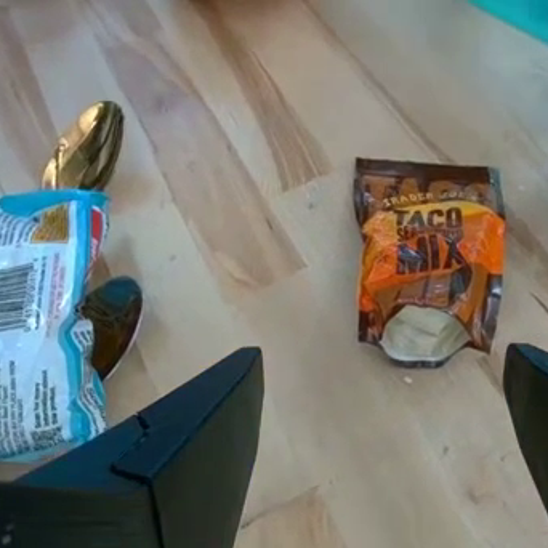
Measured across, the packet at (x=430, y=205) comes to 63 millimeters.
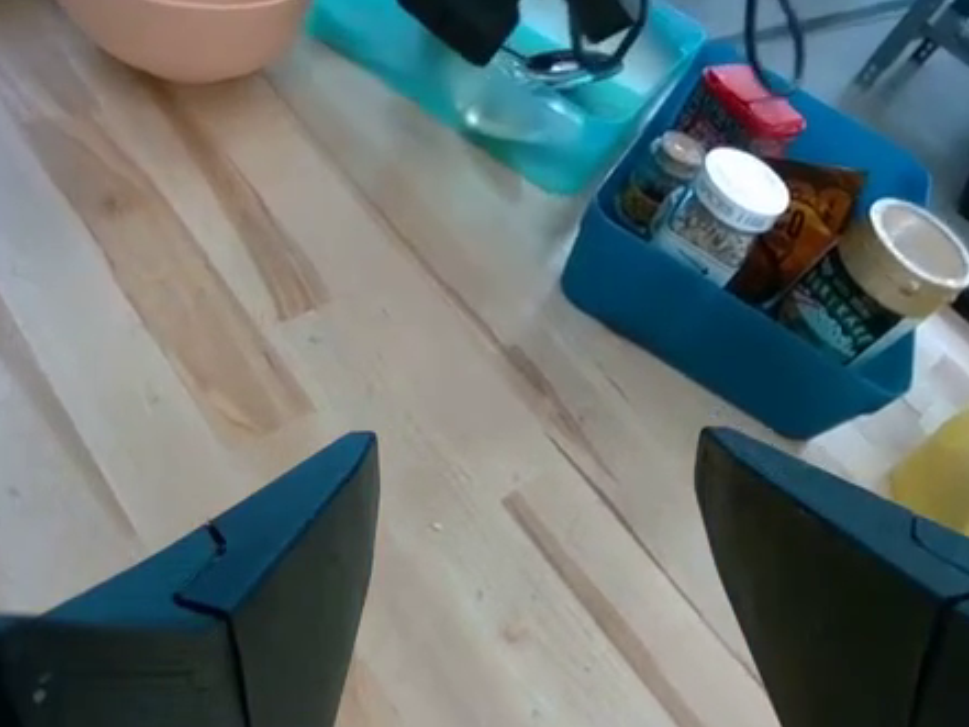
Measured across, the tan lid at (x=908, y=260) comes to 55 millimeters.
